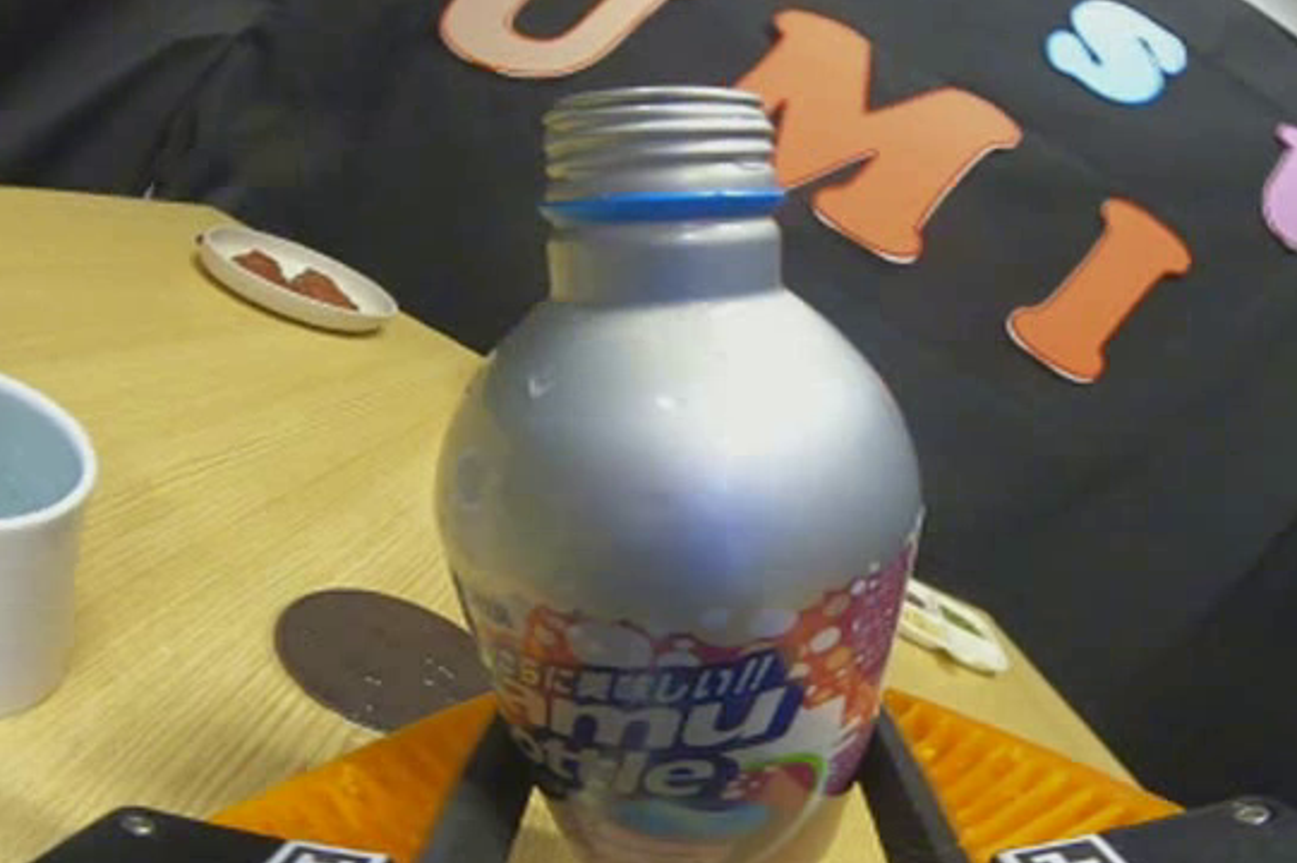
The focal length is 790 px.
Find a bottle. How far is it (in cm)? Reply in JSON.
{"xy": [677, 461], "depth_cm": 8.5}
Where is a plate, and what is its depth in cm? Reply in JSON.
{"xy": [303, 305], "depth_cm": 58.8}
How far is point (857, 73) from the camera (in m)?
0.778
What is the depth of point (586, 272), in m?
0.092
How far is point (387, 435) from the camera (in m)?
0.509
